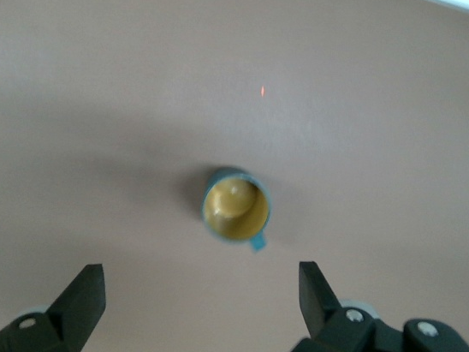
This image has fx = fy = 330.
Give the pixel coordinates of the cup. (236, 209)
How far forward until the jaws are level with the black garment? black garment not found
